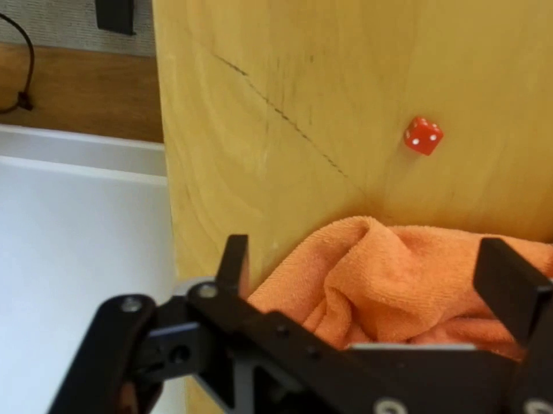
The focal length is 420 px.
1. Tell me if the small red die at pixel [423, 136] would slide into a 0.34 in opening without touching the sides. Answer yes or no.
no
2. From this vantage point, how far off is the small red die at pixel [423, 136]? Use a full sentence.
The depth of the small red die at pixel [423, 136] is 23.9 cm.
